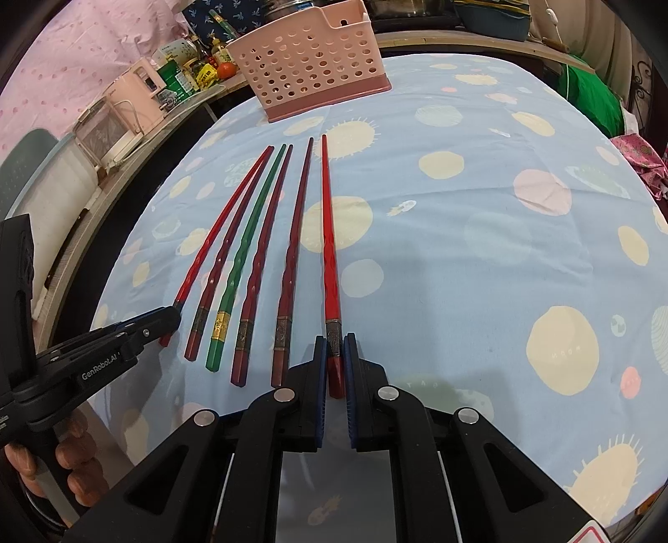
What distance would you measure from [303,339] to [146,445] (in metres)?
0.163

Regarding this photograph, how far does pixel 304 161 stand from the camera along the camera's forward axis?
223mm

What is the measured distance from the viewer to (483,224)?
0.440ft

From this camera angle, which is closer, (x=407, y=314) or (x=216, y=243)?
(x=407, y=314)

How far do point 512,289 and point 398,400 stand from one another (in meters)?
0.090

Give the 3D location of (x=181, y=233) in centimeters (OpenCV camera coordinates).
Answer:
(-16.7, -5.2, 24.3)

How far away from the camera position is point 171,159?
0.553 meters

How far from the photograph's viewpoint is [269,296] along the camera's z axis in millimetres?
159

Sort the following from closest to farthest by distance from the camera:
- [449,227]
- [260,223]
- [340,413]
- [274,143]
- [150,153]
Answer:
1. [340,413]
2. [449,227]
3. [260,223]
4. [274,143]
5. [150,153]

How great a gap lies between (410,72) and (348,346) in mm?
412

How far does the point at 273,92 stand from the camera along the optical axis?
283 mm

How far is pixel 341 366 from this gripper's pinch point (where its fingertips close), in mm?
12

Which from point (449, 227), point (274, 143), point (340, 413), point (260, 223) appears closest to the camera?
point (340, 413)

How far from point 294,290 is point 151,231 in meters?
0.270

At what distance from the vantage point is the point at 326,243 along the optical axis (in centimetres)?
16.2

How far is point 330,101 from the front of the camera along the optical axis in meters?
0.288

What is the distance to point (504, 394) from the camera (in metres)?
0.090

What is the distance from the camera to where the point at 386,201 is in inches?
6.60

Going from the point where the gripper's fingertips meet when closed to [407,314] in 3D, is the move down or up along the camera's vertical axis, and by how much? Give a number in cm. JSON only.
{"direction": "up", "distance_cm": 2.0}

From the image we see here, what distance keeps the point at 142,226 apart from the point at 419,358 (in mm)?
401

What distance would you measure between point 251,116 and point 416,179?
14.75 inches

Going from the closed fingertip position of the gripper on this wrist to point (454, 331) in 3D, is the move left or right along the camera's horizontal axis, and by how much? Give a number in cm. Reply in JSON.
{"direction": "right", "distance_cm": 5.6}

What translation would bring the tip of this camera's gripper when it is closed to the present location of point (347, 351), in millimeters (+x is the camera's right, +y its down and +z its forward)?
(4, -8, -28)

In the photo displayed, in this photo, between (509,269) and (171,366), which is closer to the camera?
(509,269)

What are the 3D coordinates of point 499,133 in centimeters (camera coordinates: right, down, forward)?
(14.5, -13.1, 16.7)

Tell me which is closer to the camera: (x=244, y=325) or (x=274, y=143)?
(x=244, y=325)

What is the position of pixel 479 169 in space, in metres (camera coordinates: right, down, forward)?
(0.104, -0.080, 0.154)
